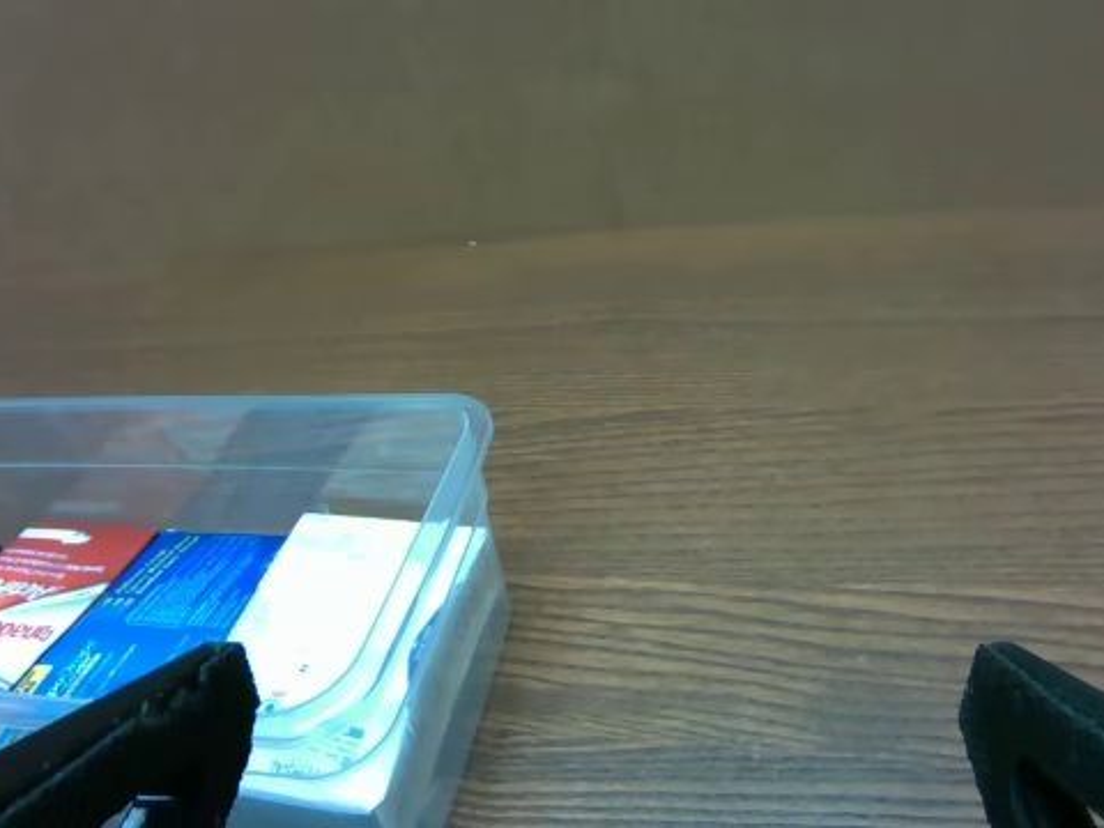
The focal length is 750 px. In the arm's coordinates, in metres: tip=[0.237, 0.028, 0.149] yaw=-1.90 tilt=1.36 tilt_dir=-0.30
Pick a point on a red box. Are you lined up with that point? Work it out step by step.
Red box: pixel (14, 608)
Spot straight below the gripper: below the image
Offset right in the image ≈ -0.263 m
Offset up in the image ≈ 0.139 m
Image right, in the arm's axes = (cos(yaw), sin(yaw)) = (cos(-1.90), sin(-1.90)) = (-0.323, -0.946)
Image up, in the arm's axes = (-sin(yaw), cos(yaw)) = (0.946, -0.323)
Move = offset right × image right + offset up × image up = -0.263 × (-0.323, -0.946) + 0.139 × (0.946, -0.323) = (0.216, 0.204) m
Target = tip + move = (0.237, 0.028) + (0.216, 0.204) = (0.453, 0.232) m
Distance to move = √(0.216² + 0.204²) = 0.297 m
Lined up (within 0.02 m)? 0.297 ≥ 0.02, so no
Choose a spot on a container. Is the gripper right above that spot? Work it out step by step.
Container: pixel (203, 463)
Spot straight below the gripper: below the image
Offset right in the image ≈ -0.180 m
Offset up in the image ≈ 0.178 m
Image right, in the arm's axes = (cos(yaw), sin(yaw)) = (cos(-1.90), sin(-1.90)) = (-0.323, -0.946)
Image up, in the arm's axes = (-sin(yaw), cos(yaw)) = (0.946, -0.323)
Move = offset right × image right + offset up × image up = -0.180 × (-0.323, -0.946) + 0.178 × (0.946, -0.323) = (0.227, 0.113) m
Target = tip + move = (0.237, 0.028) + (0.227, 0.113) = (0.464, 0.141) m
Distance to move = √(0.227² + 0.113²) = 0.254 m
Lined up (within 0.02 m)? 0.254 ≥ 0.02, so no
